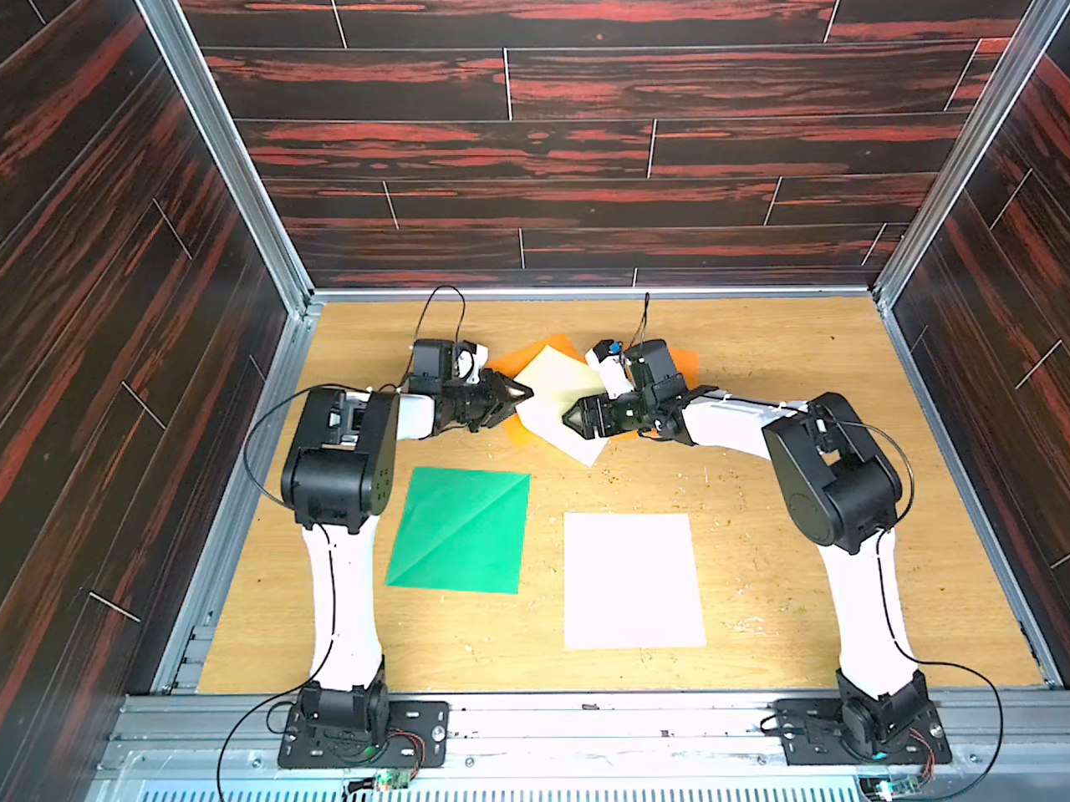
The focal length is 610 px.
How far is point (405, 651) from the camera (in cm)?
82.6
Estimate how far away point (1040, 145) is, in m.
0.86
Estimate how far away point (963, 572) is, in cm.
89.2
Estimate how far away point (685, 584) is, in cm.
87.0
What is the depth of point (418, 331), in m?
0.90
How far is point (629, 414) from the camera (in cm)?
90.5
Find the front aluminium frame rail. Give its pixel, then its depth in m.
(698, 747), 0.739 m
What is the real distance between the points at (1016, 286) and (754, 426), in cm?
55.3
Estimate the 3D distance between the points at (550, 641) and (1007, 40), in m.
1.07
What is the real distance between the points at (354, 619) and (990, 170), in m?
1.11
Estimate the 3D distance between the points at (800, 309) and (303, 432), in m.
0.96
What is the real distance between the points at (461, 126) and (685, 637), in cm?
82.1
